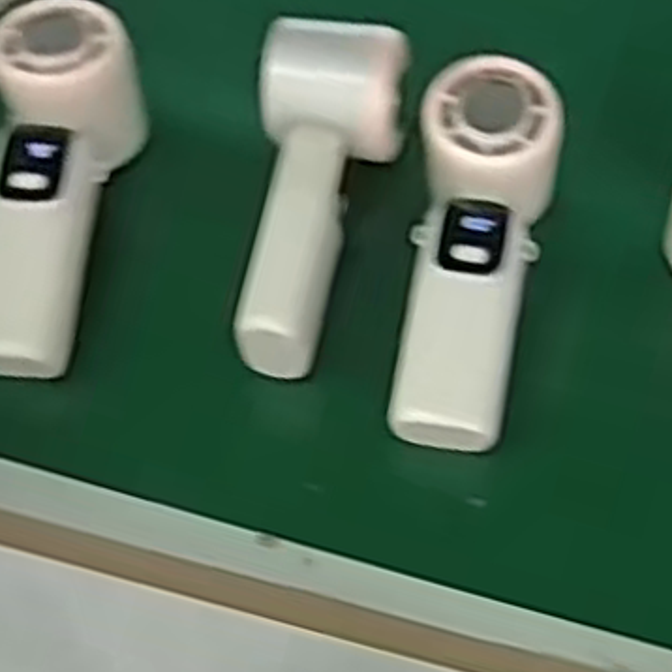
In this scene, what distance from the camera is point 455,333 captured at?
0.478m

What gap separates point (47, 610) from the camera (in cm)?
43.5

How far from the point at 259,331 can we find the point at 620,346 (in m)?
0.157

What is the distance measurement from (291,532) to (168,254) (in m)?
0.135

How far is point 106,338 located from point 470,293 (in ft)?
0.506

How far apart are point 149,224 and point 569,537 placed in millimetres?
225

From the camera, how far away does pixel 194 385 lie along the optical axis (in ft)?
1.629

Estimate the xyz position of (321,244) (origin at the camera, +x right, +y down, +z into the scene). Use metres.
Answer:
(-0.005, -0.036, 0.498)

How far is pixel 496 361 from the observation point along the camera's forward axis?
47.4 cm

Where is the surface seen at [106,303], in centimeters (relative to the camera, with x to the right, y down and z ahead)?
(-9.6, -1.2, 51.6)

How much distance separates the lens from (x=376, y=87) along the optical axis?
1.725ft

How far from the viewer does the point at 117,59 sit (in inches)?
21.14

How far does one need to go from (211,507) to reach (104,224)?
0.134 meters

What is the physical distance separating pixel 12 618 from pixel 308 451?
13.0 centimetres

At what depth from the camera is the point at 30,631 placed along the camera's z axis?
429mm

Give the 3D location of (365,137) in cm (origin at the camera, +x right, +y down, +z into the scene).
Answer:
(1.4, -8.5, 53.2)

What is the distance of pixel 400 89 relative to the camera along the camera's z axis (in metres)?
0.538

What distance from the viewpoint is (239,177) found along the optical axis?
53.0cm
